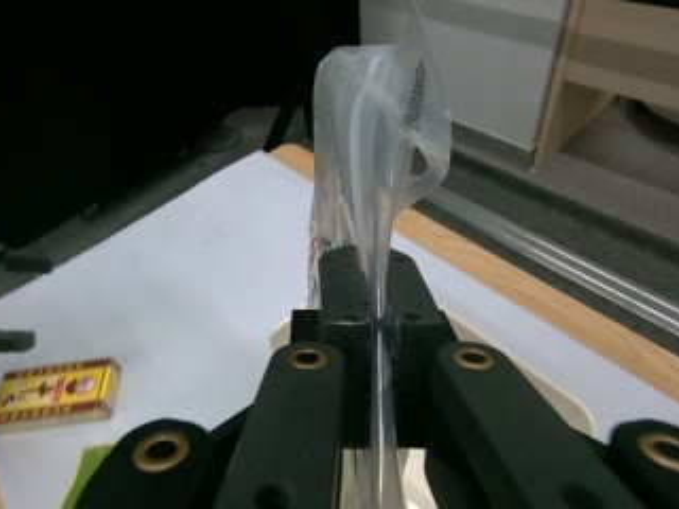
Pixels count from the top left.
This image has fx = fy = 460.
Between the box at pixel (54, 391) and point (550, 261), which is at greater depth?
point (550, 261)
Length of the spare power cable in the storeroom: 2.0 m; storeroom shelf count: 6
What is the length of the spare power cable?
2.0 m
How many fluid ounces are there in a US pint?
There are 16 US fluid ounces in a US pint.
Where along the depth axis is point (554, 208), counting from the camera?
1.46 m
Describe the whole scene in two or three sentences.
A black gripper is holding a clear plastic bag upright above a white-covered table with a wooden edge. A pale tray or container sits beneath the gripper, and a small red-and-yellow box lies on the left. Behind the table are a dark area, a grey floor and some light-coloured furniture.
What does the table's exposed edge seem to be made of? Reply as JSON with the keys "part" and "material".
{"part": "table edge", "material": "wood or wood-effect"}
Depth estimate for point (344, 340), please.
0.08 m
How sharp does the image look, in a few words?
Slightly soft and grainy
